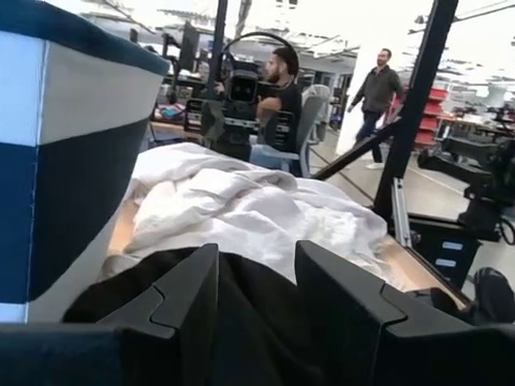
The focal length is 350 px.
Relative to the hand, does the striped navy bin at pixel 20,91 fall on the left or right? left
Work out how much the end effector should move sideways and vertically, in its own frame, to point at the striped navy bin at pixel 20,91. left by 78 millimeters, up by 49 millimeters
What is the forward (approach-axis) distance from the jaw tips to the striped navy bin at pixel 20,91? 21 millimeters
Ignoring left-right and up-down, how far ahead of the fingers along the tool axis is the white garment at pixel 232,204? 424 millimeters
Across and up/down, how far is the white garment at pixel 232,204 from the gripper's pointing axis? left by 3 millimeters, down by 147 millimeters
